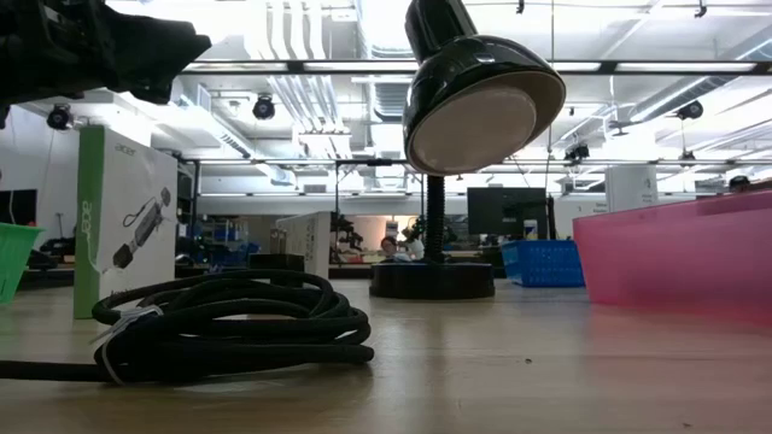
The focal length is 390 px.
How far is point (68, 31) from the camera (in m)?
0.31
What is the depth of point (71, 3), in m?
0.35
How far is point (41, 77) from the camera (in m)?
0.35
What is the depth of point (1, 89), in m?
0.35
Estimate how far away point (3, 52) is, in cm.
33.8
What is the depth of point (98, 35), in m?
0.32
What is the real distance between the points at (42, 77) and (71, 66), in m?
0.07
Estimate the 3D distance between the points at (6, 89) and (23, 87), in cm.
1.5
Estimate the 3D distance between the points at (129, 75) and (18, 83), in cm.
8.6
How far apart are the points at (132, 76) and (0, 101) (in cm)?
11.3
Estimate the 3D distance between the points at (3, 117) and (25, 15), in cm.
15.9
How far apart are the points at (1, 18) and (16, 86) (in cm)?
6.9
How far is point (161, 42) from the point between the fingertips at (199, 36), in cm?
3.7
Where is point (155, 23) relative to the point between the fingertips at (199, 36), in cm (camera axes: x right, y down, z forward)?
-2.6, 0.1, -2.6
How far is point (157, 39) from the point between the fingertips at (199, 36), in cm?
3.8
